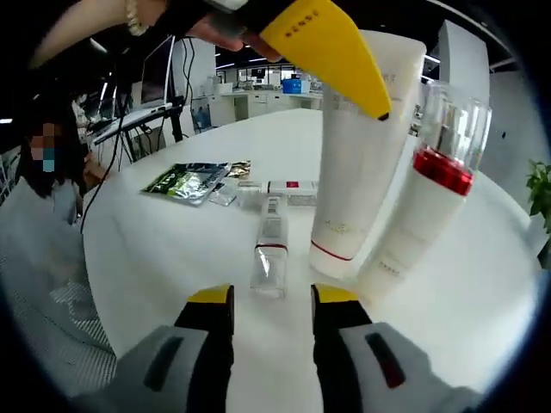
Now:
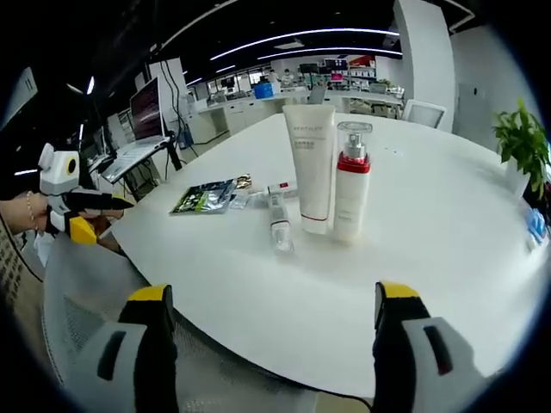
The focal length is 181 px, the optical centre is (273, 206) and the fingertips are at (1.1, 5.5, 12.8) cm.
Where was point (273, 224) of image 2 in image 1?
[261, 246]
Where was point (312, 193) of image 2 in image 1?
[343, 206]
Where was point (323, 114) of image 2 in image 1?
[401, 54]
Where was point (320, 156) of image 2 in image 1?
[385, 133]
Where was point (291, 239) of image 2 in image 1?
[284, 277]
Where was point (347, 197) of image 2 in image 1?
[410, 233]
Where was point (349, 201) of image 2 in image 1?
[408, 242]
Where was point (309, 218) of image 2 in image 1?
[322, 249]
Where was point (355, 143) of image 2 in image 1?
[455, 125]
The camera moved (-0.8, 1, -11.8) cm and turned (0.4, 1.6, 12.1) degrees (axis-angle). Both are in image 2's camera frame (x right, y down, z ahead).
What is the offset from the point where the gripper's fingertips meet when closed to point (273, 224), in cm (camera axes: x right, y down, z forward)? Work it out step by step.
Same point in image 1: (261, 246)
Lens distortion: small
Corrected for the turn = (261, 246) rotated by (-0.4, -1.6, -12.1) degrees = (265, 250)
Parallax in y = 250 − 224 = 26 px
Pixels from centre = 250 − 206 = 44 px
Depth = (focal length × move down − pixels from centre × move ahead) ÷ parallax = (181 × 1 − 44 × (-11.8)) ÷ 26 = (181 − (-519.2)) ÷ 26 = 700.2 ÷ 26 = 26.9 cm
Right of the camera = (x − centre x) × depth ÷ focal length = (273 − 273) × 26.9 ÷ 181 = 0.0 cm
Down from the camera = (y − centre y) × depth ÷ focal length = (224 − 206) × 26.9 ÷ 181 = 2.7 cm
From the fingertips = (right, down, depth) − fingertips = (0.0, 2.7, 26.9) − (1.1, 5.5, 12.8) = (-1.1, -2.8, 14.1) cm
Between the fingers? no
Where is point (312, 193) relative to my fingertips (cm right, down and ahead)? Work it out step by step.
Same point in image 1: (343, 206)
Lens distortion: too large to triangulate
Estimated depth ≈ 22.9 cm
Right of the camera = (x − centre x) × depth ÷ focal length = (312 − 273) × 22.9 ÷ 181 = 4.9 cm
Down from the camera = (y − centre y) × depth ÷ focal length = (193 − 206) × 22.9 ÷ 181 = -1.6 cm
From the fingertips = (right, down, depth) − fingertips = (4.9, -1.6, 22.9) − (1.1, 5.5, 12.8) = (3.8, -7.1, 10.1) cm
Between the fingers? no
